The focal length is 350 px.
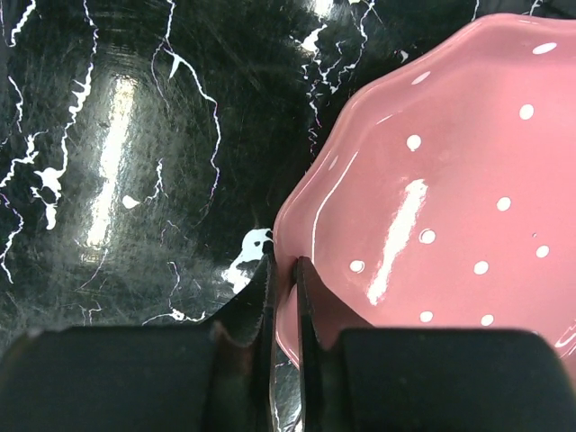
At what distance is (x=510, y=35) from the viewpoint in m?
0.133

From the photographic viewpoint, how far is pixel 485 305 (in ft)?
0.583

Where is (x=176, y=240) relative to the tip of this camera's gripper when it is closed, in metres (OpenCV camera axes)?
(-0.048, -0.010, 0.005)

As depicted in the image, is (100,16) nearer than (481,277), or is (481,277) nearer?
(100,16)

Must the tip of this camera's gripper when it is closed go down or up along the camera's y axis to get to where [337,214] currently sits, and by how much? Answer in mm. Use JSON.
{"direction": "up", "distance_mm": 22}

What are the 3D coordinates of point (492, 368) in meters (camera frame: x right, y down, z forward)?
(0.018, 0.013, 0.031)

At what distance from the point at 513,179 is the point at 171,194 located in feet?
0.494

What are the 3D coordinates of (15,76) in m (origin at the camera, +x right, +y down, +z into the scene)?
(-0.101, -0.052, 0.127)

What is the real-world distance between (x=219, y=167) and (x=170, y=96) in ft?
0.107

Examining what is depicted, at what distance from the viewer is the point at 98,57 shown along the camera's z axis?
12.8 cm

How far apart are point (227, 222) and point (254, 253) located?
0.019m

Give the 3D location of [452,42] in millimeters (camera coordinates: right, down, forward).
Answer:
(62, -69, 135)

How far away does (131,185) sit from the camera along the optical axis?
144 millimetres

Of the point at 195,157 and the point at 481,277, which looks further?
the point at 481,277

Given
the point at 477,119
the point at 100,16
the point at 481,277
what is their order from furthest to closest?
the point at 481,277 > the point at 477,119 > the point at 100,16

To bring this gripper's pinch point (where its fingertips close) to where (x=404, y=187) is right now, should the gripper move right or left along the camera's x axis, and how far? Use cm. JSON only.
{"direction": "right", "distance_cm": 5.1}

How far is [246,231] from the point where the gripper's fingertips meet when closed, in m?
0.024

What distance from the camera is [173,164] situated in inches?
5.65

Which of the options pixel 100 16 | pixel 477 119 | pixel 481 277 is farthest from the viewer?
pixel 481 277

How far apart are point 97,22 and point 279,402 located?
193mm

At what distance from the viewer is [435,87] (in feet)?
0.460

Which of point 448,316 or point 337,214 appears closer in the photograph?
point 337,214

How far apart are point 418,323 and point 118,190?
0.153 m

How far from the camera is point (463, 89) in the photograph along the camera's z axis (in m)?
0.141

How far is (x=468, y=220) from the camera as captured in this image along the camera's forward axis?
0.161 m

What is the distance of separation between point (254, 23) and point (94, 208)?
98 mm

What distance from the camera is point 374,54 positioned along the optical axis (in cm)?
13.8
